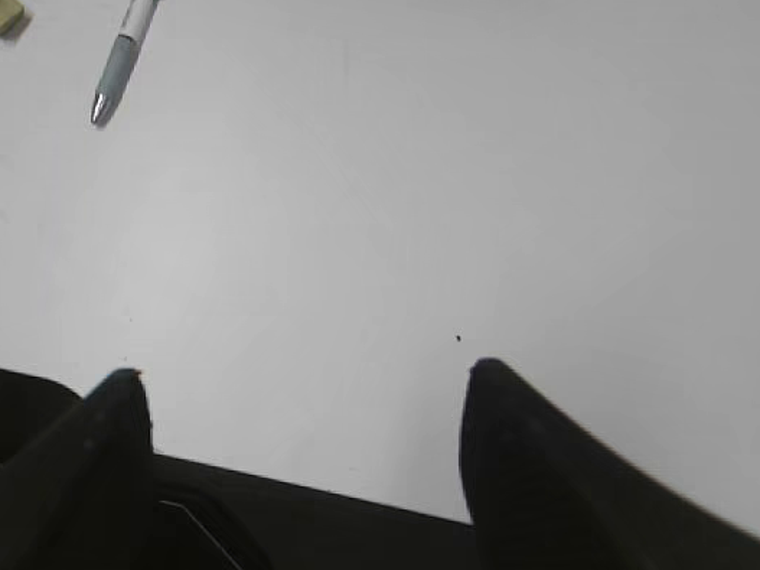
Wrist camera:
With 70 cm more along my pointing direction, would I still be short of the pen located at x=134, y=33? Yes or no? no
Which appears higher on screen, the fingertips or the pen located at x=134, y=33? the pen located at x=134, y=33
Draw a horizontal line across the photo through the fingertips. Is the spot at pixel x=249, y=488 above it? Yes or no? no
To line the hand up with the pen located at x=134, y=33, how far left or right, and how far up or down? left: 9.4 cm, up: 2.6 cm
